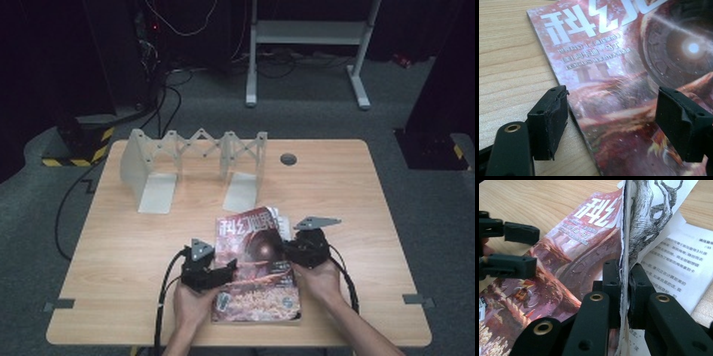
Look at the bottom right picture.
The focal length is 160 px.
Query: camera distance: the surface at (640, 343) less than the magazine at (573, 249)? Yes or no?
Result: yes
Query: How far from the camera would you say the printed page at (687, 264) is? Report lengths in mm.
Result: Depth: 136 mm.
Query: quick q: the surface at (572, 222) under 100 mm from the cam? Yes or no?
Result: no
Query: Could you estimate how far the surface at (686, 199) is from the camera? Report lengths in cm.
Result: 17.5 cm from the camera.
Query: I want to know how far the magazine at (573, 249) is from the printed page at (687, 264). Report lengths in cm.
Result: Straight line: 11.6 cm.
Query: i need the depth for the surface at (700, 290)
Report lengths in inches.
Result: Around 4.8 in.
